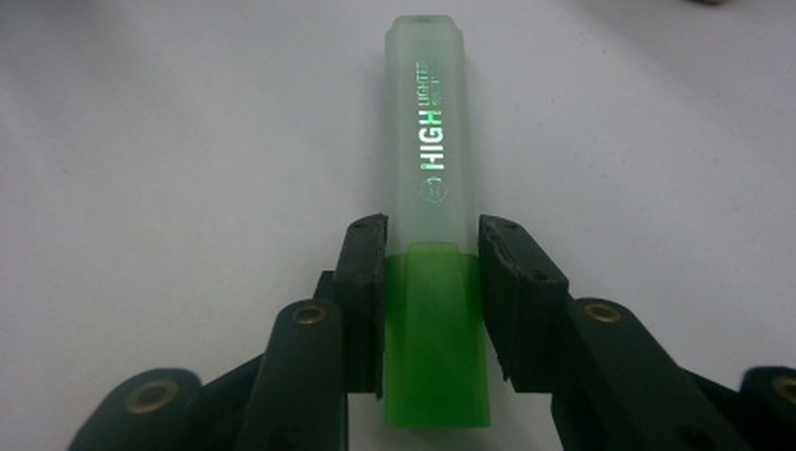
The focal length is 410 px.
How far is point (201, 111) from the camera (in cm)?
13.8
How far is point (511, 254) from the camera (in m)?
0.079
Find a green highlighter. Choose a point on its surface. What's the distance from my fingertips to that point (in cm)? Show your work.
Where the fingertips would meet: pixel (429, 248), depth ~ 11.2 cm
Green highlighter: pixel (434, 361), depth ~ 7.8 cm
Forward = object depth - fingertip depth = 7.8 - 11.2 = -3.4 cm
Right of the fingertips ~ -0.2 cm
Down from the fingertips ~ 2.0 cm
Straight-line distance = sqrt(forward**2 + right**2 + down**2) = sqrt((-3.4)**2 + (-0.2)**2 + 2.0**2) = 3.9 cm
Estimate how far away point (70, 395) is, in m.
0.106
